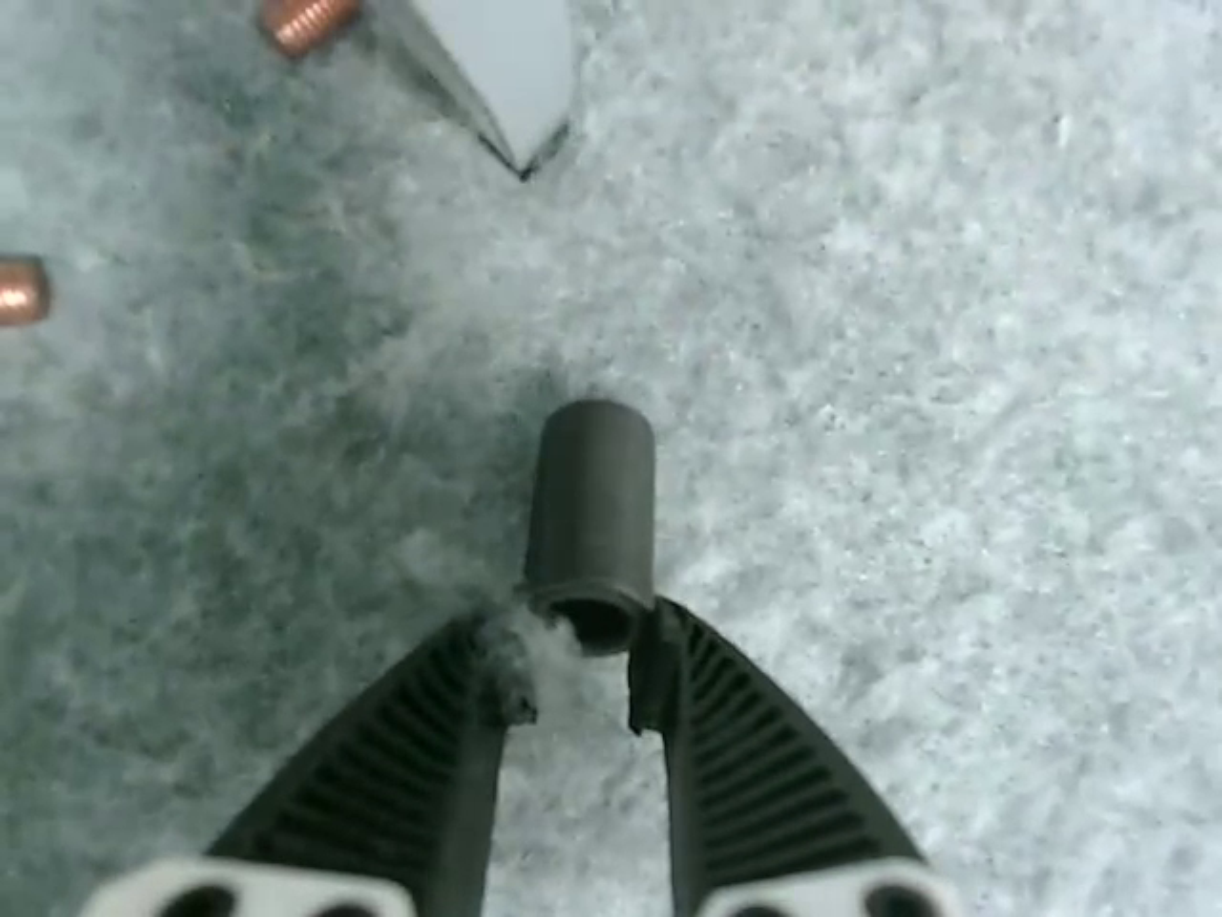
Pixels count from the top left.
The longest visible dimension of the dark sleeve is 3.6 centimeters.
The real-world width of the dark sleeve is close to 1.7 centimeters.
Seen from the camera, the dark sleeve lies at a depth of 11.2 centimeters.
